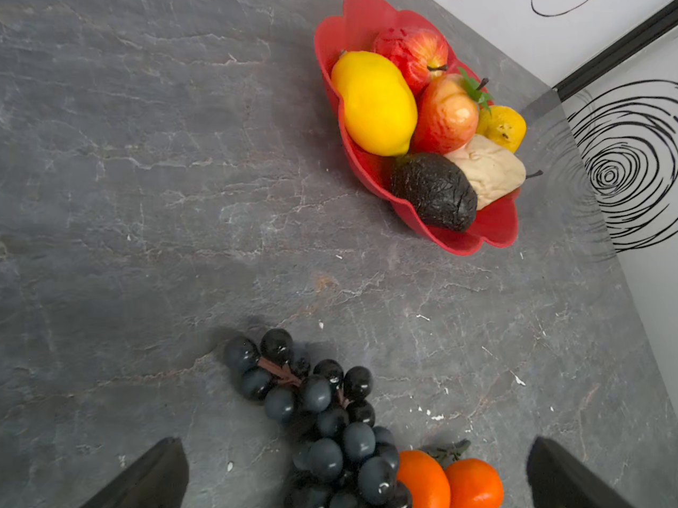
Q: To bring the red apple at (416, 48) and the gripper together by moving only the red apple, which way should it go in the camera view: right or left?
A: left
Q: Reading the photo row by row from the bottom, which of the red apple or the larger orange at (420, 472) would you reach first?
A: the larger orange
